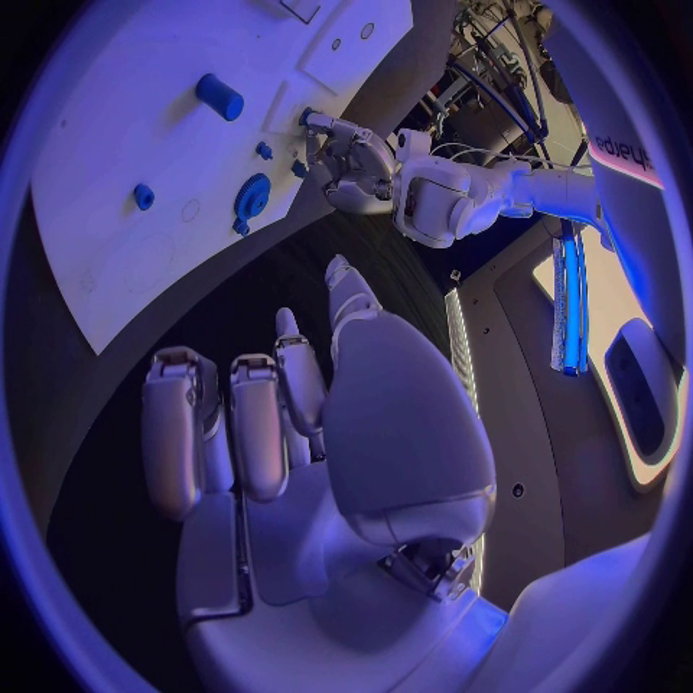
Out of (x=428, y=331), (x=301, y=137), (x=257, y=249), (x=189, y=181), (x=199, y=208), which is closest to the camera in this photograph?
(x=189, y=181)

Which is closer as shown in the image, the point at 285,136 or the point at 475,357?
the point at 285,136

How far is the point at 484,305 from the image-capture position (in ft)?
6.21

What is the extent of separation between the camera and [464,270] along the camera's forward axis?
238.1 cm

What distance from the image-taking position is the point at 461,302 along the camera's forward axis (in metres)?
2.27

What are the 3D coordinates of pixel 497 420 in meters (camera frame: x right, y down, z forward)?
(1.197, 0.454, 1.166)

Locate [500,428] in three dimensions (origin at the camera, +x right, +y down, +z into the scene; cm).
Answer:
(119.1, 48.7, 112.0)

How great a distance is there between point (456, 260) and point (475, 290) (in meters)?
0.47

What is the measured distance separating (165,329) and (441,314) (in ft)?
8.63

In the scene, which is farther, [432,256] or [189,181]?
[432,256]

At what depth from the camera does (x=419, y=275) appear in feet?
7.39

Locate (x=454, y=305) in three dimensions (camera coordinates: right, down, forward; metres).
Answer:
(1.532, -0.451, 2.359)

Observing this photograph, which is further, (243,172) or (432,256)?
(432,256)

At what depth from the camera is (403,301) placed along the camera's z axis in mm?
1620

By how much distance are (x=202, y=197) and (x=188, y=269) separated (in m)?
0.09

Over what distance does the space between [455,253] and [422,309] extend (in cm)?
116.3

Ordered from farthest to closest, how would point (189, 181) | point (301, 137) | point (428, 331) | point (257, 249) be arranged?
point (428, 331), point (257, 249), point (301, 137), point (189, 181)

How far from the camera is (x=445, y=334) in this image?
216.5cm

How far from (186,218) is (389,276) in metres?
1.59

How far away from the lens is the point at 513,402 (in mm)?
1126

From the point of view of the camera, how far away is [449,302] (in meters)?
2.47

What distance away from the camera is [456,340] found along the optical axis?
1999 millimetres

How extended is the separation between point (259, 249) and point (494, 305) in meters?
2.34
